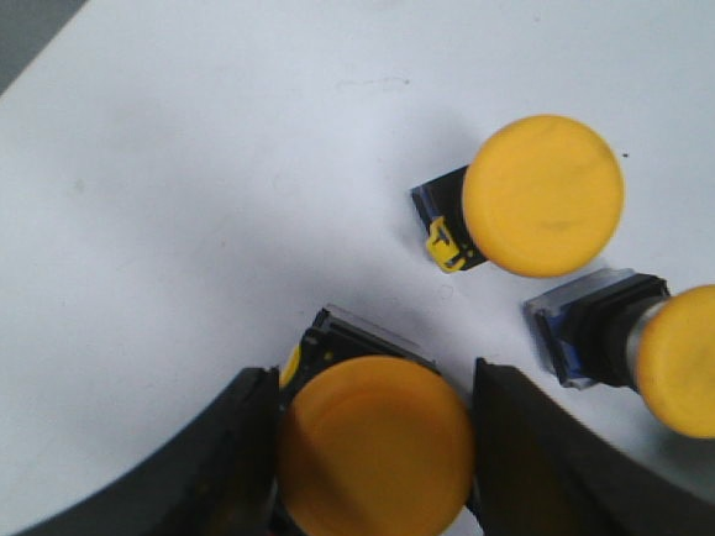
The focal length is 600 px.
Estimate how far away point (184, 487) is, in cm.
7.5
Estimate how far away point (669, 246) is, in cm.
22.1
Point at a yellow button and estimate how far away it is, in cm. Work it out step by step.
Location: (543, 190)
Edge pixels: (543, 115), (543, 276)
Size in the image = 276 - 115 = 161 px
True size ≈ 3.7 cm
Depth = focal length * true size / size in the image = 600 * 3.7 / 161 = 13.8 cm
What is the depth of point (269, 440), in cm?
11.6
